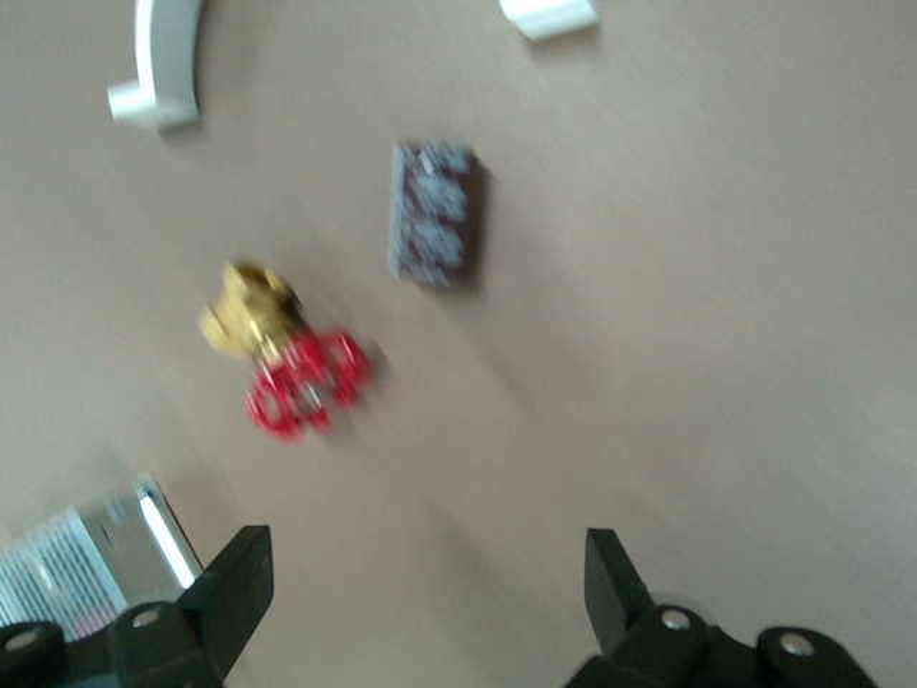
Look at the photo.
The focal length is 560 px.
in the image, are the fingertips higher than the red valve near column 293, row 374 No.
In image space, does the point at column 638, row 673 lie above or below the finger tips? Below.
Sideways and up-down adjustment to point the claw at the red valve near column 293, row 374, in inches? 2.1 in to the left, then 1.9 in up.
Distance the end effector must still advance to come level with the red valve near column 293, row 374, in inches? 1.7 in.
